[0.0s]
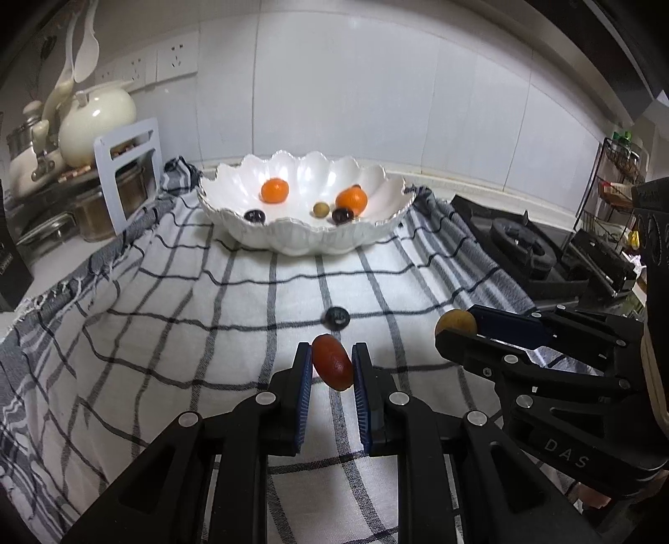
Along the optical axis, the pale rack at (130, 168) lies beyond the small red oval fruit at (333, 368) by 7 in.
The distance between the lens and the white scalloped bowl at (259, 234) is 9 in.
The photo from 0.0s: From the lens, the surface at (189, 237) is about 12 in away.
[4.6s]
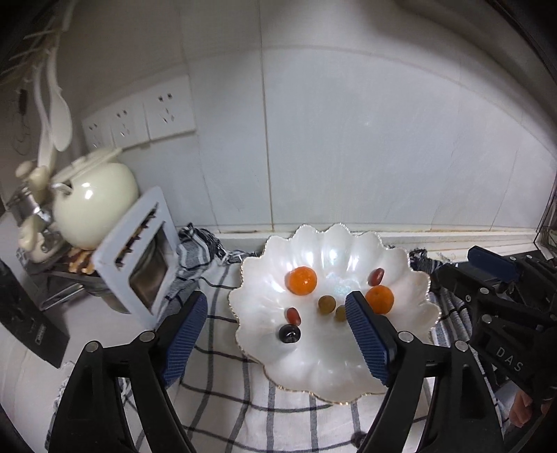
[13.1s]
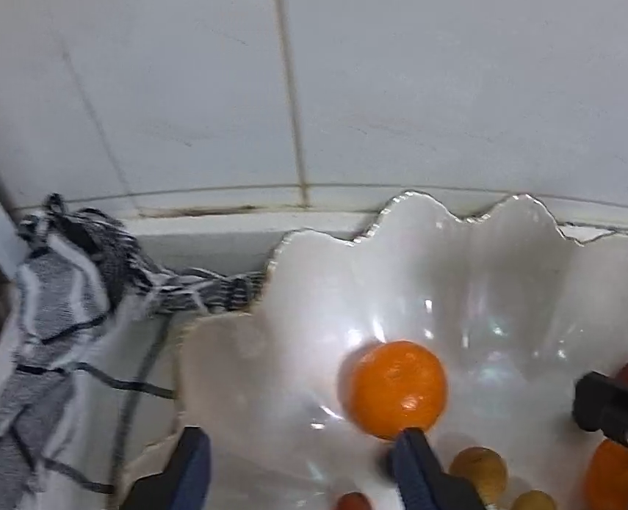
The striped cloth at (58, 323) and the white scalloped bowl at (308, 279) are 6 in apart.
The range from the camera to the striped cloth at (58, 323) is 9 in.
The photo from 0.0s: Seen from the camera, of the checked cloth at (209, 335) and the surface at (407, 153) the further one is the surface at (407, 153).
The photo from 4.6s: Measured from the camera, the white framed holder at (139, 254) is 10 in away.
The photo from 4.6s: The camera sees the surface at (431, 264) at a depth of 12 in.
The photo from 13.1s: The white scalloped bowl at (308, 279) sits 8 in from the camera.
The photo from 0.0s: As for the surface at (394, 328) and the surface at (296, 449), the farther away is the surface at (394, 328).
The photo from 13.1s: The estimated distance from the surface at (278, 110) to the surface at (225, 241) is 3 in.
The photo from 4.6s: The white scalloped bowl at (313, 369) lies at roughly 9 in from the camera.
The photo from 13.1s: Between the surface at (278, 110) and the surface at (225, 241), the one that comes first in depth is the surface at (278, 110).
